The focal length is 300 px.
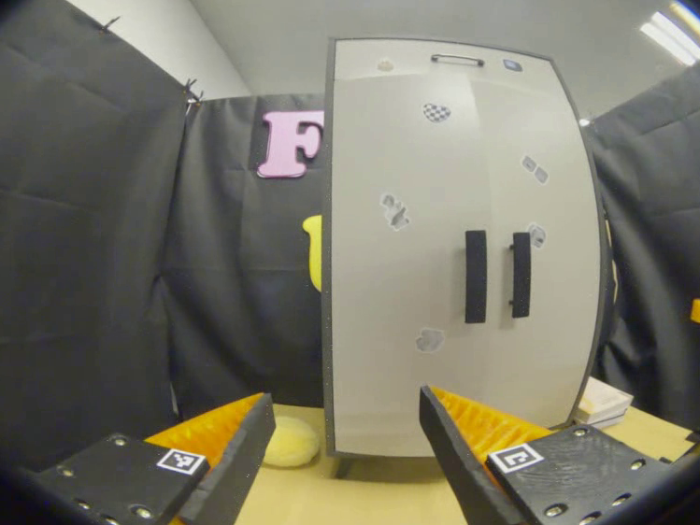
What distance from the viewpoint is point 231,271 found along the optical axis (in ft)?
3.335

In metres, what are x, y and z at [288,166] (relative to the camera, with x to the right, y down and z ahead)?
(-0.233, -0.410, 1.059)

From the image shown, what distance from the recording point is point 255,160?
3.464ft

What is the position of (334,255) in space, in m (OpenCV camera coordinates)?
(-0.026, -0.013, 0.497)

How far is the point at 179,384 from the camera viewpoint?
3.129ft

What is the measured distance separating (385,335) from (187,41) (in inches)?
96.41

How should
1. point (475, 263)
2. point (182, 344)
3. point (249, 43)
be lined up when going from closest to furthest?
1. point (475, 263)
2. point (182, 344)
3. point (249, 43)

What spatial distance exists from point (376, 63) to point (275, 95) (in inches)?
31.70

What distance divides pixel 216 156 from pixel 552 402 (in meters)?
1.390

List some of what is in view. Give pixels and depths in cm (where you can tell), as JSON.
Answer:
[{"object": "table", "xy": [350, 519]}, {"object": "pale grey cabinet", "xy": [452, 258], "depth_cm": 47.5}]

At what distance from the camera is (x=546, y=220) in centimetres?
45.6

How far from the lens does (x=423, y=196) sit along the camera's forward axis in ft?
1.563

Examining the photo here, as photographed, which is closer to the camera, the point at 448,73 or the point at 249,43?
the point at 448,73

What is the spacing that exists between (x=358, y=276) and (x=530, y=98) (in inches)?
21.69

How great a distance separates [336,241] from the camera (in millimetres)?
495

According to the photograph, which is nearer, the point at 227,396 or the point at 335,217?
the point at 335,217

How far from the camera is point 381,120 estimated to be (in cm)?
47.7

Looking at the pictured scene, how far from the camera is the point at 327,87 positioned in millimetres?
498
